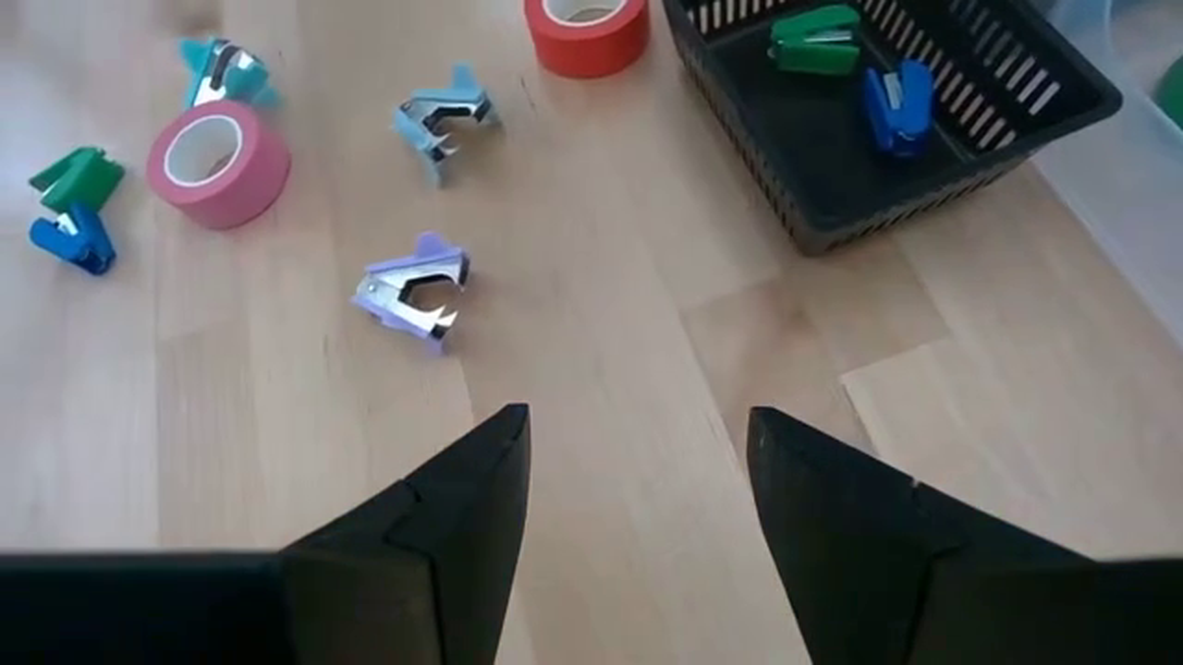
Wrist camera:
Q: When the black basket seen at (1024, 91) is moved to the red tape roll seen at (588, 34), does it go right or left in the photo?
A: left
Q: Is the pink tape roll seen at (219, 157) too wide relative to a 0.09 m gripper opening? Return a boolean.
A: false
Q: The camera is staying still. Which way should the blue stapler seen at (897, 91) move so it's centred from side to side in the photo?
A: left
